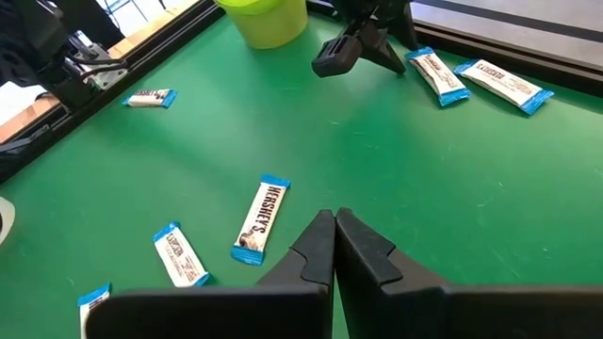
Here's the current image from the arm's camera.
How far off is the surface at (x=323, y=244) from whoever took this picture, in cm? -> approximately 7.6 cm
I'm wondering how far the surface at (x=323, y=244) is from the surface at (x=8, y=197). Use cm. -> approximately 57.5 cm
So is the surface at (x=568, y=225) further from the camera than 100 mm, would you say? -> yes
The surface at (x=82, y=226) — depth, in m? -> approximately 0.374 m
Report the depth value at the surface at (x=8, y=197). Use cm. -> approximately 44.4 cm
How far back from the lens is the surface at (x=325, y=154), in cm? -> approximately 34.0 cm
